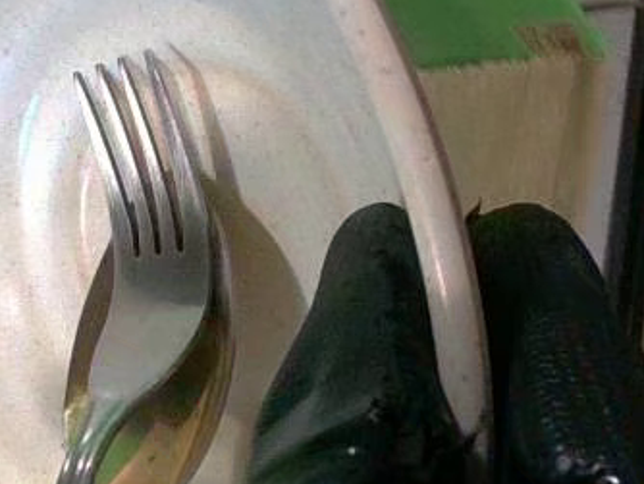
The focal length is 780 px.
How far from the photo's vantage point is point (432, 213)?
0.213 ft

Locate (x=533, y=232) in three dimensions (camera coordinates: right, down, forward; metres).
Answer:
(0.021, -0.001, 0.076)

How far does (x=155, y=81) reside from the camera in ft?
0.47

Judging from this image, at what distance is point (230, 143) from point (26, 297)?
62 millimetres

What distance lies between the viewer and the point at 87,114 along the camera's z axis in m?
0.15

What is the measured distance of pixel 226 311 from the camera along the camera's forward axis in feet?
0.47

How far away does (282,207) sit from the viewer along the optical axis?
13.5cm

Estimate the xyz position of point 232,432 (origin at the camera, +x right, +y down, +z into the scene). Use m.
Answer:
(-0.016, 0.034, 0.146)

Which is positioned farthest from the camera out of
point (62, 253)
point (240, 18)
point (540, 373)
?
point (62, 253)

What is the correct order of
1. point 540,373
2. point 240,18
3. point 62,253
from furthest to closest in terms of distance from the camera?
point 62,253
point 240,18
point 540,373

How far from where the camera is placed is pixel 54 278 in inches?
6.62

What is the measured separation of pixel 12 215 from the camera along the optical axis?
0.17m

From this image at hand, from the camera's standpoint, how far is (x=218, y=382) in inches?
5.60

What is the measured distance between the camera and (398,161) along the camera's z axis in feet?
0.22

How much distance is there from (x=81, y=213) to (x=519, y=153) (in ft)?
0.51

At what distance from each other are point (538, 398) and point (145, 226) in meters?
0.10

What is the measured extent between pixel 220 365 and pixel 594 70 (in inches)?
7.11

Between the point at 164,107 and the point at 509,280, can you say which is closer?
the point at 509,280

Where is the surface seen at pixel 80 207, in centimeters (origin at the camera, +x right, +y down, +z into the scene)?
(-4.8, -0.7, 16.2)

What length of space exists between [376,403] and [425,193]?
0.057ft

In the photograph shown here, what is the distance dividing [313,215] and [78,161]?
0.06 metres

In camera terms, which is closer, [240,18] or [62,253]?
[240,18]
